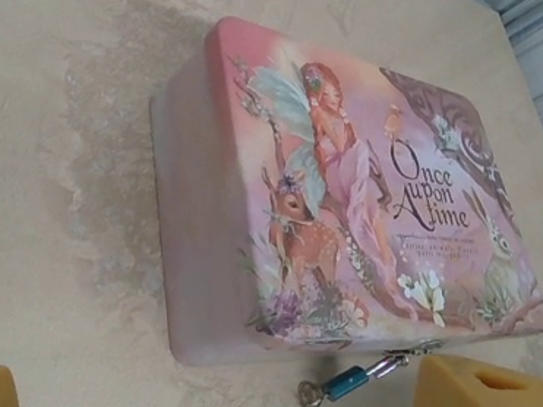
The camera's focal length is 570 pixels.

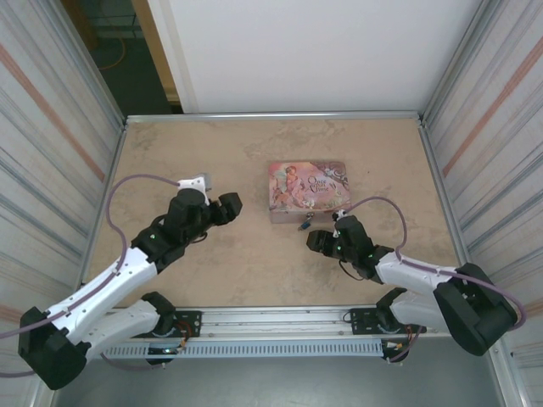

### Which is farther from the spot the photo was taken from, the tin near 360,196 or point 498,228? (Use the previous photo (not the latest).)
point 498,228

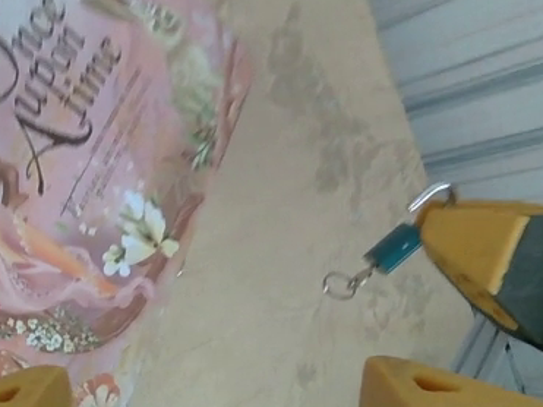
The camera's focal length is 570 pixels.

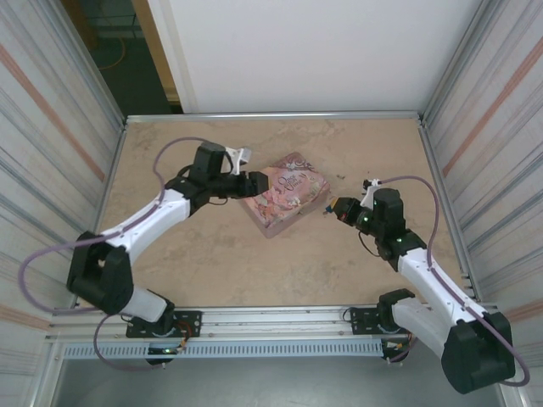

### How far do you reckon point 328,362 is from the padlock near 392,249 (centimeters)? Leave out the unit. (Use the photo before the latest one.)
21

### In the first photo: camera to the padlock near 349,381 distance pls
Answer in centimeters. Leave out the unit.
35

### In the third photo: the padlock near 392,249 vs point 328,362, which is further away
point 328,362

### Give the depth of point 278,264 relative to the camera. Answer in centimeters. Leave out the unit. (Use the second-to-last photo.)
43

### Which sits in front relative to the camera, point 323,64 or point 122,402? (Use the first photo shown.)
point 122,402

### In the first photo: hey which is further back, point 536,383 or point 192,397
point 192,397

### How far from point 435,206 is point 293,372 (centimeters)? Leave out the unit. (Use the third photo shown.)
20

